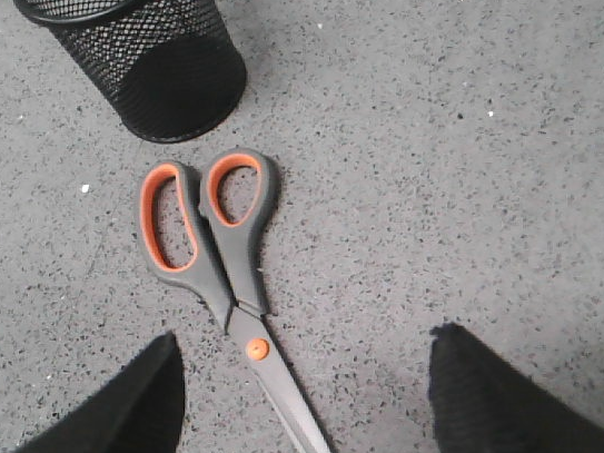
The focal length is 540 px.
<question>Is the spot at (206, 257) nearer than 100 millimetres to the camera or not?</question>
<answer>no</answer>
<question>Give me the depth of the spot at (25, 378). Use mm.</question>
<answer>275 millimetres</answer>
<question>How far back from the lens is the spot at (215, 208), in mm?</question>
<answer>284 millimetres</answer>
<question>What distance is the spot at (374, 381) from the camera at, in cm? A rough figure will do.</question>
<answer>24 centimetres</answer>
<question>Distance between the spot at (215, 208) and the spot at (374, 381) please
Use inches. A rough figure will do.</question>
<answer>5 inches</answer>
